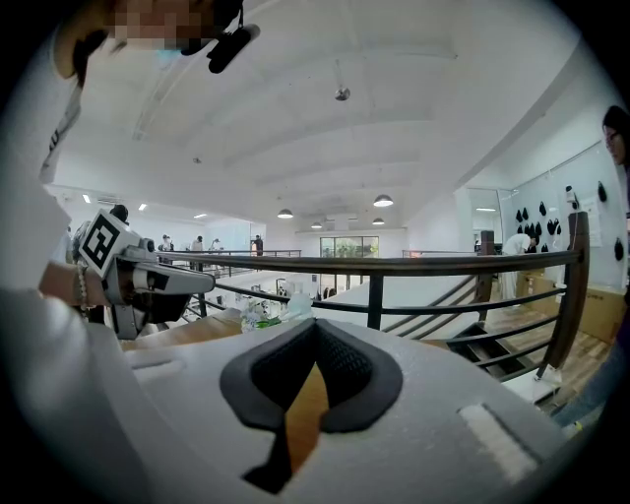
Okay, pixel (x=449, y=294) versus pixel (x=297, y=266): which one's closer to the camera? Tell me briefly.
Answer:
I'd say pixel (x=297, y=266).
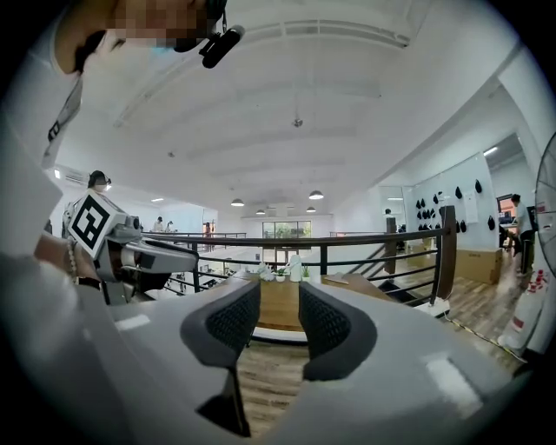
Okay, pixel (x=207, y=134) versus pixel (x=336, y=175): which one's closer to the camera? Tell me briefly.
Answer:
I'd say pixel (x=207, y=134).
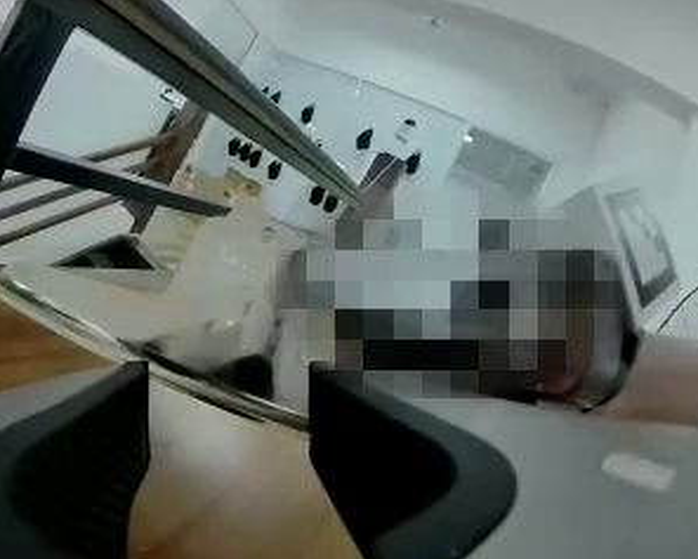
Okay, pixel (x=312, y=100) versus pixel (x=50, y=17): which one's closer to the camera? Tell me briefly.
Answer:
I'd say pixel (x=50, y=17).
